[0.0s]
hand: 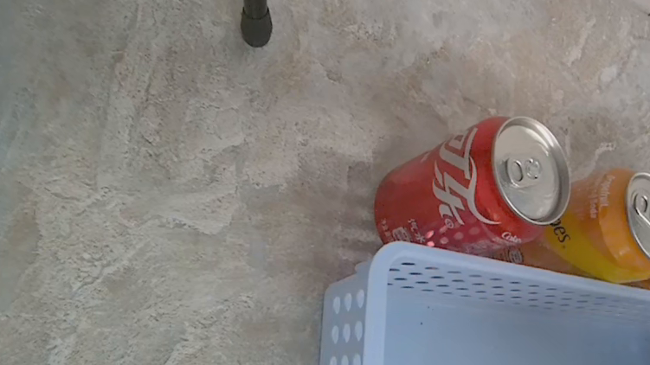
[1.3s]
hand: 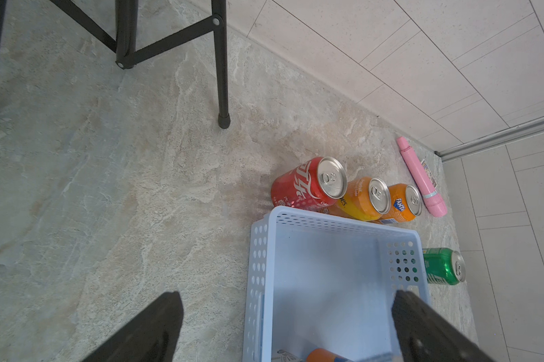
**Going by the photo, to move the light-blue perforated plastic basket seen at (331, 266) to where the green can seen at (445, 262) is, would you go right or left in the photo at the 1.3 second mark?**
Right

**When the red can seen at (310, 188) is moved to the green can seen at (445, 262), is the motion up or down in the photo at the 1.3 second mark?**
Down

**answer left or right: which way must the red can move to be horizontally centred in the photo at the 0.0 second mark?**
Left

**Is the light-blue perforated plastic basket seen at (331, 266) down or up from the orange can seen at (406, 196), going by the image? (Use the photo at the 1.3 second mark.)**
Down

